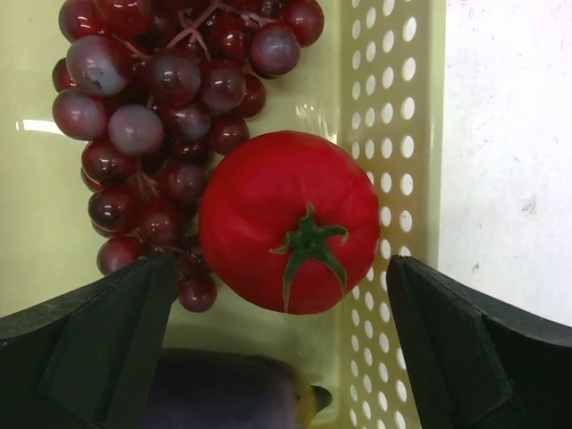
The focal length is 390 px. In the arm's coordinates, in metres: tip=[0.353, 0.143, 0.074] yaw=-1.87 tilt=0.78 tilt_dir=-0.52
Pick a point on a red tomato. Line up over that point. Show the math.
Red tomato: at (289, 216)
Where the gripper would land: (279, 261)
Gap right in the image ~ 0.003 m
Gap up in the image ~ 0.018 m
Image right, in the arm's axes = (cos(yaw), sin(yaw)) = (cos(-1.87), sin(-1.87)) = (-0.295, -0.956)
Image up, in the arm's axes = (-sin(yaw), cos(yaw)) = (0.956, -0.295)
Move = gap right * image right + gap up * image up = 0.003 * (-0.295, -0.956) + 0.018 * (0.956, -0.295) = (0.016, -0.008) m
Target = tip + move = (0.353, 0.143) + (0.016, -0.008) = (0.369, 0.135) m
Length of the move = sqrt(0.016**2 + (-0.008)**2) = 0.018 m
Lined up already (within 0.02 m)? 0.018 < 0.02, so yes
